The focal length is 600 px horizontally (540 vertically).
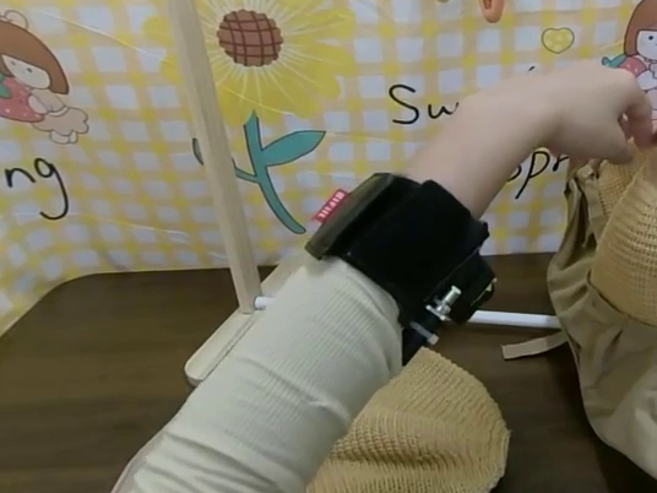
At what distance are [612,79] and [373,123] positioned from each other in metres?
0.33

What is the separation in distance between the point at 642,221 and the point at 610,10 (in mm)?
297

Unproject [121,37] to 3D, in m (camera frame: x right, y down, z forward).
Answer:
(-0.184, -0.211, 0.565)

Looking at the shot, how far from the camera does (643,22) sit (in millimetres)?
527

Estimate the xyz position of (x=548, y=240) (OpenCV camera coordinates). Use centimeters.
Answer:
(26.3, -0.5, 69.2)

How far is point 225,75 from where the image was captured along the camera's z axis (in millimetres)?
571

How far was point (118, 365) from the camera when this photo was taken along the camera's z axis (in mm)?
658

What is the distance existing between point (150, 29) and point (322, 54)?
152mm

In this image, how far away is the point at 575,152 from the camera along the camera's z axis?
0.948ft

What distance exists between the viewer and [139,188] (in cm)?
69.6

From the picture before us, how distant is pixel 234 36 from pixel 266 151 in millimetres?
137

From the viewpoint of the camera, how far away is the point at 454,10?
1.685ft

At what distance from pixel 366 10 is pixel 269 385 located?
0.41 meters

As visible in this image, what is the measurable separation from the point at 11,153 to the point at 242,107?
10.61 inches

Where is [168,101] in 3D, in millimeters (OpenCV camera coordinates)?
(-152, -156, 605)

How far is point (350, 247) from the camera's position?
246 mm

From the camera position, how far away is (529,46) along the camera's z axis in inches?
21.55

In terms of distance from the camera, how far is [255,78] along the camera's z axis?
0.57 m

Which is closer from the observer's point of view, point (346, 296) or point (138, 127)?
point (346, 296)
